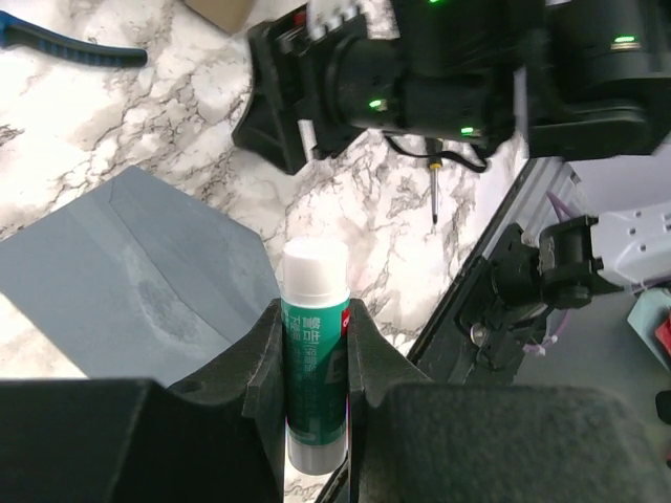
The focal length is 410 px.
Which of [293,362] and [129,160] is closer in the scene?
[293,362]

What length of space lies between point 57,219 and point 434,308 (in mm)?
375

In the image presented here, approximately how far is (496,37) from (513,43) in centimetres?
1.0

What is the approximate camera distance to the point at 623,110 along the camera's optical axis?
19.4 cm

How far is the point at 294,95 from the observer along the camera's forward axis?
26.9 centimetres

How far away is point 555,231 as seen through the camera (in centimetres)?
44.4

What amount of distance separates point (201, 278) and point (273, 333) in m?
0.257

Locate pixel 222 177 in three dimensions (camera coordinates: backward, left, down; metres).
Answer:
(-0.382, 0.108, -0.074)

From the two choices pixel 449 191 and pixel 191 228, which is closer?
pixel 191 228

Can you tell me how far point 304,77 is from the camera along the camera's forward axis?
10.23 inches

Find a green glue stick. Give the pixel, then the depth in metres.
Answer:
[315,346], 0.107 metres

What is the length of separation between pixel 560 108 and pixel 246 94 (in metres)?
0.312

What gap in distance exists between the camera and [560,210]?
0.668 meters

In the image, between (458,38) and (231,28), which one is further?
(231,28)

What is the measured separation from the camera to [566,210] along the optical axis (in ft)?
2.218

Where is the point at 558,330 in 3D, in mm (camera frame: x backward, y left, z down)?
(-579, -311, 105)

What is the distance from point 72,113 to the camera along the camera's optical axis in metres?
0.329

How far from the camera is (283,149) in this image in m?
0.292
